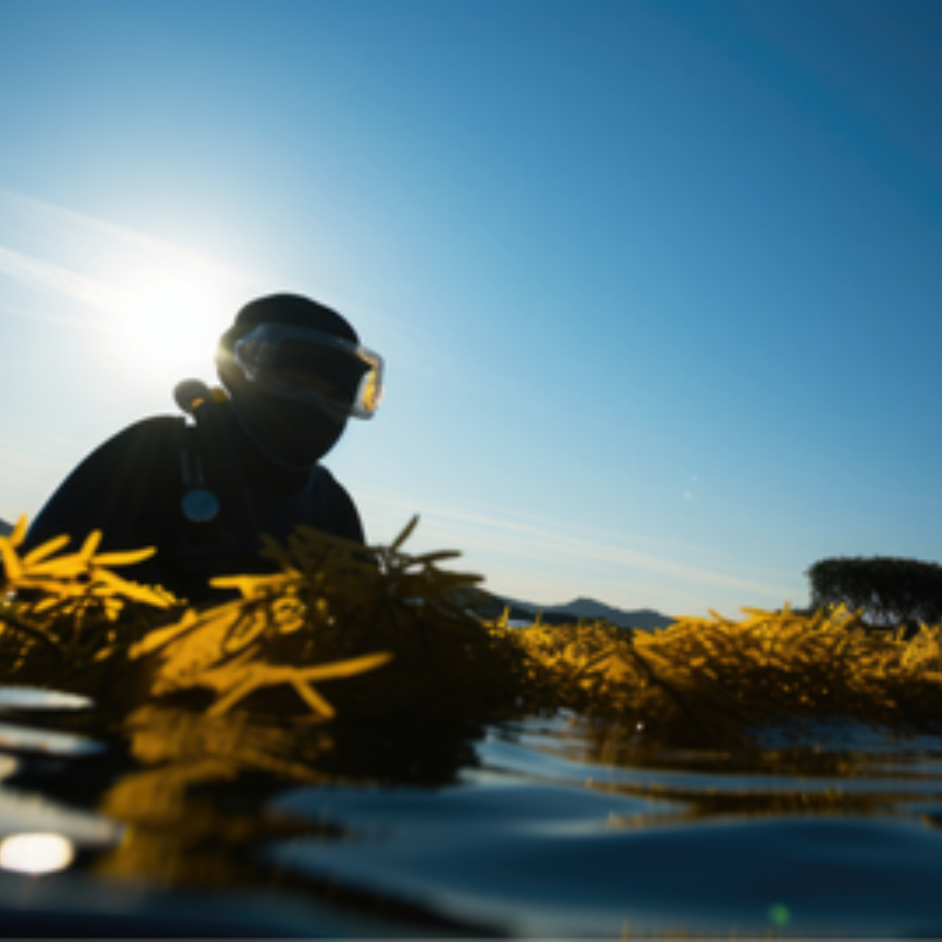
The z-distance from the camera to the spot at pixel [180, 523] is 1.167 metres.
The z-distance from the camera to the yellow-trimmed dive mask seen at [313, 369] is 1.335 metres.
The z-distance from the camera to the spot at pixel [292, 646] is 0.573 metres.
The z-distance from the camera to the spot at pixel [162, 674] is 0.557 metres.
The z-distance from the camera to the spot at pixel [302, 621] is 0.579 metres.
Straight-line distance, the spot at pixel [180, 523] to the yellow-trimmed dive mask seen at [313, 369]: 0.304 metres.
